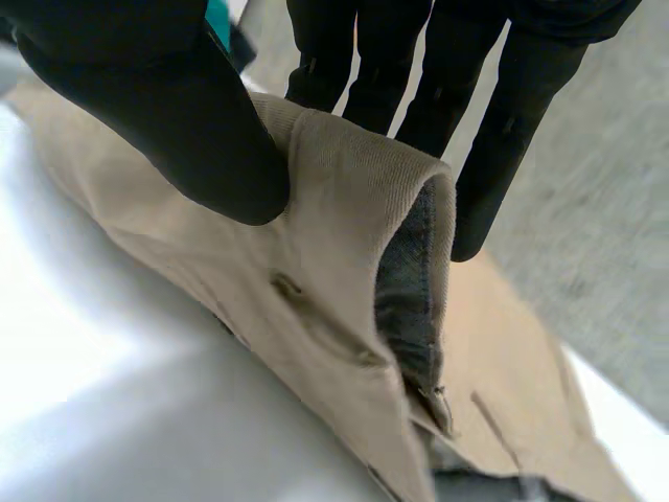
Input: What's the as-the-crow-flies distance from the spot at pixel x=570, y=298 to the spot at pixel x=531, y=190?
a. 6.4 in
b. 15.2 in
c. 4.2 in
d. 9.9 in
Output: a. 6.4 in
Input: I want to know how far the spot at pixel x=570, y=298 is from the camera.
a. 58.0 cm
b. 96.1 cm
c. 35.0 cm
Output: a. 58.0 cm
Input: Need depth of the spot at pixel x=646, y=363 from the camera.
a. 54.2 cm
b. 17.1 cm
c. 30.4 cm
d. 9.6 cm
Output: a. 54.2 cm
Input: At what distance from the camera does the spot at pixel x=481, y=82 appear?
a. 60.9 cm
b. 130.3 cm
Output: a. 60.9 cm
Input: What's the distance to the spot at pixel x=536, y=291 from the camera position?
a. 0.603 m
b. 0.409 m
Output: a. 0.603 m
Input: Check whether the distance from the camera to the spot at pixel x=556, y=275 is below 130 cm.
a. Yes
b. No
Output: a. Yes
